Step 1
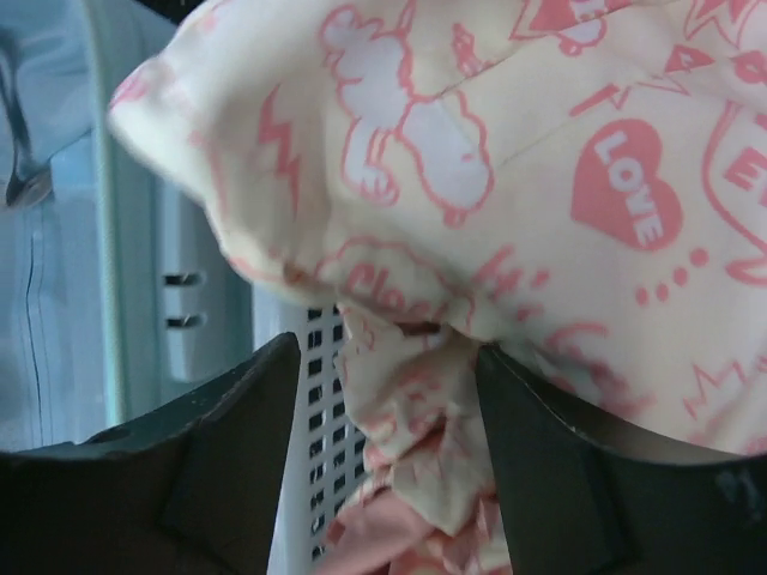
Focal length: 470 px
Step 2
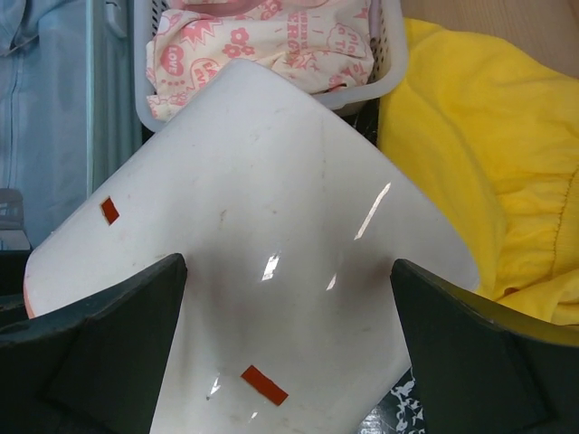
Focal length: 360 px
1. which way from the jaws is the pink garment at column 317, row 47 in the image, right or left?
right
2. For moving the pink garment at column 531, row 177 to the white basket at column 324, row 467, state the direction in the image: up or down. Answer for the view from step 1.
down
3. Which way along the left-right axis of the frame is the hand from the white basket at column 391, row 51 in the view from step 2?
left
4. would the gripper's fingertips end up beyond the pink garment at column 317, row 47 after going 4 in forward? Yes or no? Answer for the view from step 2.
No
